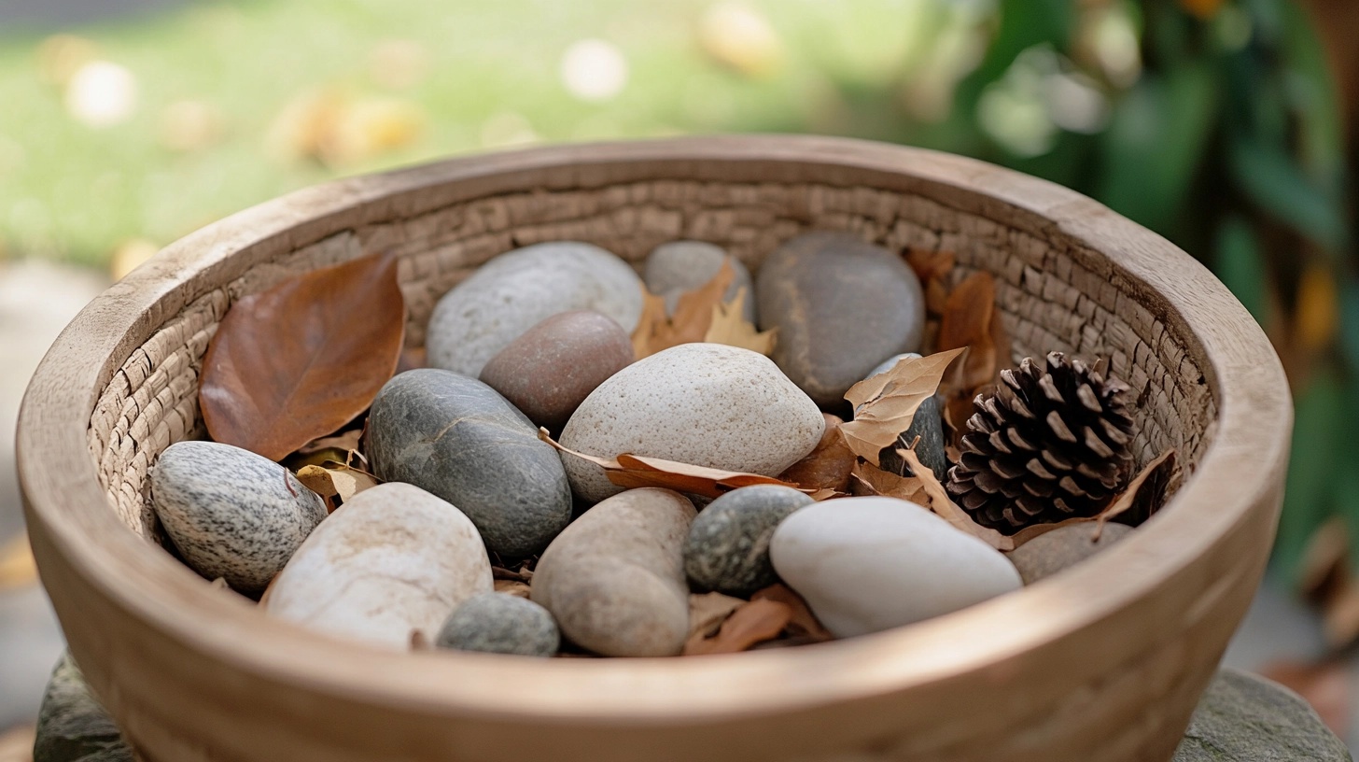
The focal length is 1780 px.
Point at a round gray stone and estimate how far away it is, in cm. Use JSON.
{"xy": [529, 301], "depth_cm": 58.3}
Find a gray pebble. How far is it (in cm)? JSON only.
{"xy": [470, 456], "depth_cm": 50.1}
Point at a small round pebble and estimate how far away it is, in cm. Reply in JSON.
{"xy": [231, 511], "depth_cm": 47.9}
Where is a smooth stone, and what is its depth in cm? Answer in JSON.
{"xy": [692, 416], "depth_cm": 50.7}
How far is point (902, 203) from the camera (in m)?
0.598
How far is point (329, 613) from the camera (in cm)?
43.9
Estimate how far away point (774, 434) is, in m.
0.508
